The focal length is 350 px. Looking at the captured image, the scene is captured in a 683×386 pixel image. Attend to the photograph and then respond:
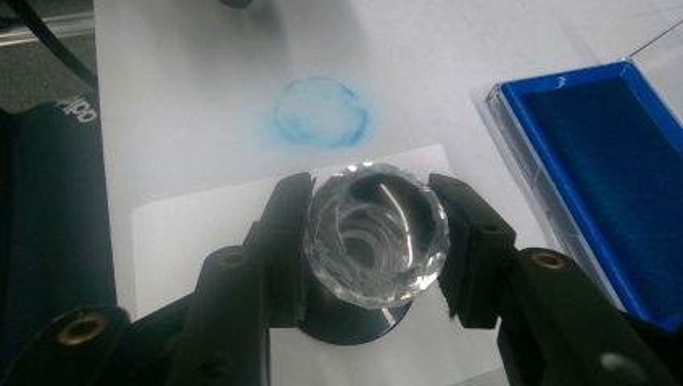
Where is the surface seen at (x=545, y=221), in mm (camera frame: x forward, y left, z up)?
(170, -100, -14)

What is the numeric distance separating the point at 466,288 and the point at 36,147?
0.829ft

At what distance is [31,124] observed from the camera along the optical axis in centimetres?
21.6

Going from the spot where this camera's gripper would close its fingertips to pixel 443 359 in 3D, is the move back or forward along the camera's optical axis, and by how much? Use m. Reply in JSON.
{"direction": "forward", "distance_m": 0.029}

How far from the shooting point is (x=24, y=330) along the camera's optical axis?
0.15 m

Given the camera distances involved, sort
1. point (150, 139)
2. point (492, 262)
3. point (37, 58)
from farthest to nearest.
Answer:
point (37, 58)
point (150, 139)
point (492, 262)

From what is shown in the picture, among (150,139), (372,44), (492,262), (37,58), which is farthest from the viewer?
(37,58)

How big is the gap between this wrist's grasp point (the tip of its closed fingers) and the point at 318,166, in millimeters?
65

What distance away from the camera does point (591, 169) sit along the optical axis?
0.17 m

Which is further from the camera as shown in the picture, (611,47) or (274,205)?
(611,47)

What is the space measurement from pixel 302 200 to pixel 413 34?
0.545ft

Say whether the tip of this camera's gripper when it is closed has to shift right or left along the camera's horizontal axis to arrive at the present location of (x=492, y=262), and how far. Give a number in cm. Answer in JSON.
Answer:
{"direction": "right", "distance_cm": 2.4}

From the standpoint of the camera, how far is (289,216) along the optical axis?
0.08m

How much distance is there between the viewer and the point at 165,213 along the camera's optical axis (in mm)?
155

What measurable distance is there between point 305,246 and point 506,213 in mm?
125

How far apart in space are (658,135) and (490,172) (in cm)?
9.0

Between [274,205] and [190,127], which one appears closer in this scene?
[274,205]

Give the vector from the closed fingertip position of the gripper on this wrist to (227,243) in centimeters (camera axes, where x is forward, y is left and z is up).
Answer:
(4.0, 5.8, -1.6)

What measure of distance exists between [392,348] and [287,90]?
136 mm

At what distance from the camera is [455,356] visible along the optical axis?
5.60 inches

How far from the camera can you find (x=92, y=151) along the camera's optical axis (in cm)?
19.9

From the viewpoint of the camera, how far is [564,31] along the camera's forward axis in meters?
0.23

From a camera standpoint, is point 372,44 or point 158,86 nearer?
point 158,86

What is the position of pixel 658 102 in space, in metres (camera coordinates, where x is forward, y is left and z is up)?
(0.186, -0.170, 0.049)

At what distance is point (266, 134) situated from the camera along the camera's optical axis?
17.6cm

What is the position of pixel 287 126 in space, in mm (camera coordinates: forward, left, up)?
(179, 27, 34)

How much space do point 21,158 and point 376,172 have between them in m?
0.23
